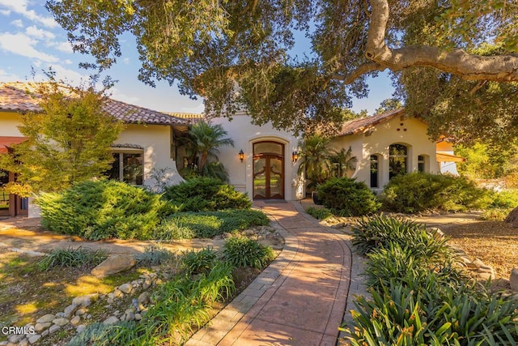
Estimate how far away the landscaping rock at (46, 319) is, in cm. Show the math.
Edges: (36, 320), (55, 318)
Physical size: about 30.4 cm
Size in pixels = sqrt((55 - 36)^2 + (320 - 318)^2) = 19 px
Focal length: about 250 px
Distance = focal length * physical size / size in pixels = 250 * 30.4 / 19 = 400.0 cm
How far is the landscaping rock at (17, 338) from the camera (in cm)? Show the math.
Edges: (8, 338), (23, 338)
Physical size: about 21.6 cm
Size in pixels = 23 - 8 = 15 px
Distance = focal length * physical size / size in pixels = 250 * 21.6 / 15 = 360.0 cm
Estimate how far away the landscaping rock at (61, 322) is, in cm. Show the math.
Edges: (52, 321), (68, 322)
Physical size: about 25.7 cm
Size in pixels = sqrt((68 - 52)^2 + (322 - 321)^2) = 16 px
Distance = focal length * physical size / size in pixels = 250 * 25.7 / 16 = 401.6 cm
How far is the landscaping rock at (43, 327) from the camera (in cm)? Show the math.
Edges: (34, 326), (51, 324)
Physical size: about 25.7 cm
Size in pixels = sqrt((51 - 34)^2 + (326 - 324)^2) = 17 px
Distance = focal length * physical size / size in pixels = 250 * 25.7 / 17 = 377.9 cm
